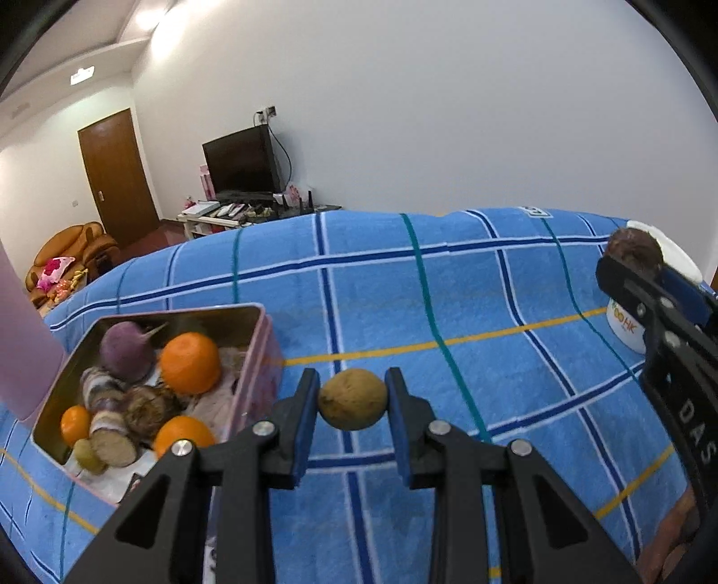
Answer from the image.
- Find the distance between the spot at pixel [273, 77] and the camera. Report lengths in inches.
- approximately 44.8 inches
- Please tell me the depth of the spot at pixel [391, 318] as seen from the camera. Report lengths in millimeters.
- approximately 213 millimeters
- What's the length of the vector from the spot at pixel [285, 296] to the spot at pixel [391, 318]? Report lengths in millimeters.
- approximately 86 millimeters
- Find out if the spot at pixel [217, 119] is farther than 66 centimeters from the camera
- yes
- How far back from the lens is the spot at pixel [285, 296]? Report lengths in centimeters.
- approximately 21.8 centimeters
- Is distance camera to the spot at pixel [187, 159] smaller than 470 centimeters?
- yes
